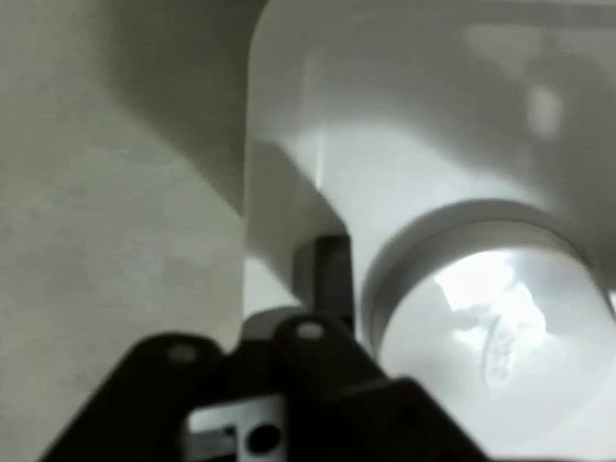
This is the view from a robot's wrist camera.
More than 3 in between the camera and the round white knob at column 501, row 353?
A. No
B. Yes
B
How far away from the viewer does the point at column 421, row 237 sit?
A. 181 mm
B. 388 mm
A
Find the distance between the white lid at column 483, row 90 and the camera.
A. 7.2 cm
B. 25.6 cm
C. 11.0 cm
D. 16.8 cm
D
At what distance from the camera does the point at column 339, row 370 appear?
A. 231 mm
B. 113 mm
B
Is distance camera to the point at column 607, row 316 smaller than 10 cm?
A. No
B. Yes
A
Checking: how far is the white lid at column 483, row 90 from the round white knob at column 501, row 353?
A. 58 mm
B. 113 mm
A
